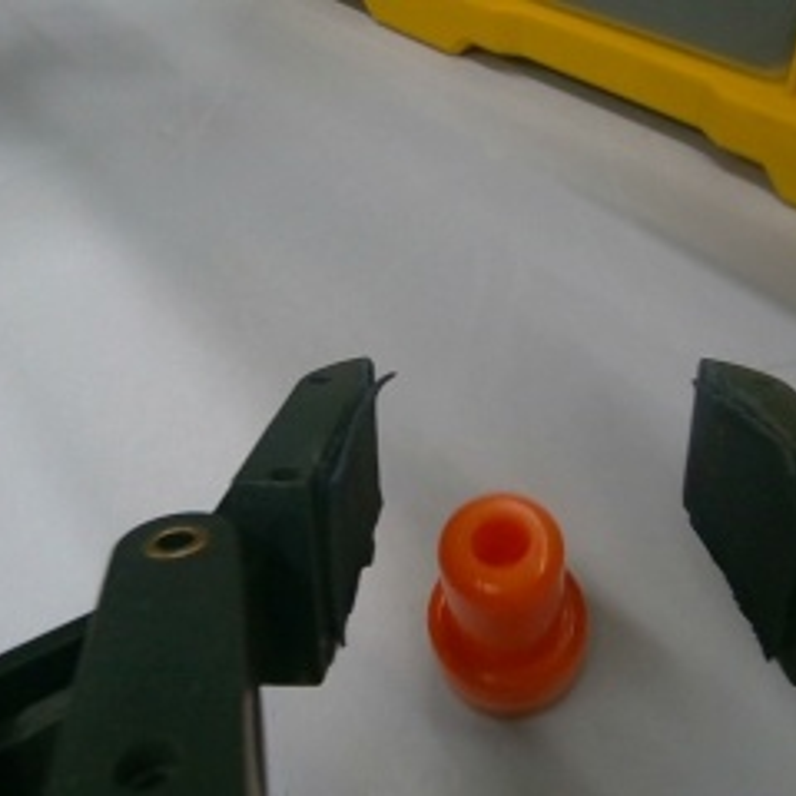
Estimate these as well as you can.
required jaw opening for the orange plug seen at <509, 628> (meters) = 0.026
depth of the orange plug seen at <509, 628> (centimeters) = 10.3
